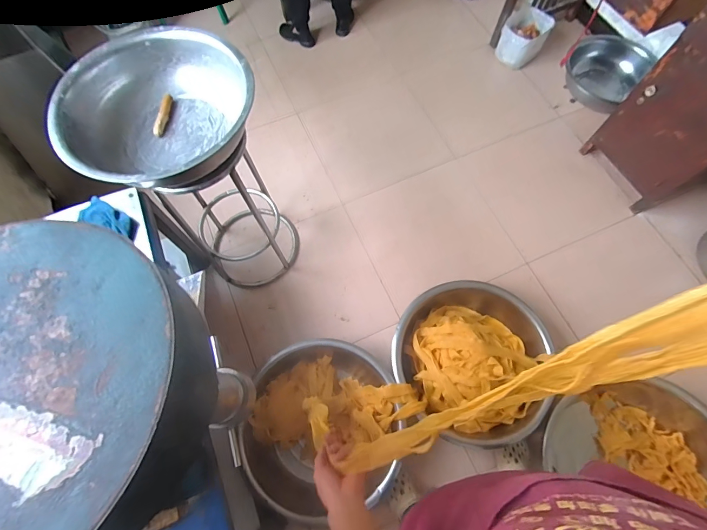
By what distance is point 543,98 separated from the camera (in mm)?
1909

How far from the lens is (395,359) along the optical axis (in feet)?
4.065

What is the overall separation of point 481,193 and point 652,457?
1146mm

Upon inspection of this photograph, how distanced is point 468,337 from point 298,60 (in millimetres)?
1769

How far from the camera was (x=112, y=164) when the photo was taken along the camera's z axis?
0.865m

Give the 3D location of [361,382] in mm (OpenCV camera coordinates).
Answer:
(29, 439, 1344)

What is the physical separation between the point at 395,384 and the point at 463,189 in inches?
37.36

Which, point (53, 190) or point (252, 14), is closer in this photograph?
point (53, 190)

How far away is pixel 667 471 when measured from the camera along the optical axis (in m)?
1.167

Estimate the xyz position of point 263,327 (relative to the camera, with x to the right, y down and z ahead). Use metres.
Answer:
(-0.359, 0.249, 1.429)

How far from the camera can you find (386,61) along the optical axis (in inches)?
80.93

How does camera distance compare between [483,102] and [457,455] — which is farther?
[483,102]

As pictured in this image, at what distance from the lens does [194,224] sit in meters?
1.351

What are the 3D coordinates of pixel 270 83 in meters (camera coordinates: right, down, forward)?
(-0.450, -0.984, 1.944)

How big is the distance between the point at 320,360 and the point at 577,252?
1.156 metres

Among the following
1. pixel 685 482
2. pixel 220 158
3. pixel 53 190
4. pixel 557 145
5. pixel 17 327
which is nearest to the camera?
pixel 17 327

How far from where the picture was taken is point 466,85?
1.890 meters

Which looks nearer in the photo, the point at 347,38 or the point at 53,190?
the point at 53,190

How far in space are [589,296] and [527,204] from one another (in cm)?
46.6

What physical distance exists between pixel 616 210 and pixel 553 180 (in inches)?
11.35

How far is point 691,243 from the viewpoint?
4.958 ft

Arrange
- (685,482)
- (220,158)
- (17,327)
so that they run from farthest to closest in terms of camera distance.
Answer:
(685,482), (220,158), (17,327)

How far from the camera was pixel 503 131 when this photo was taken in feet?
5.982
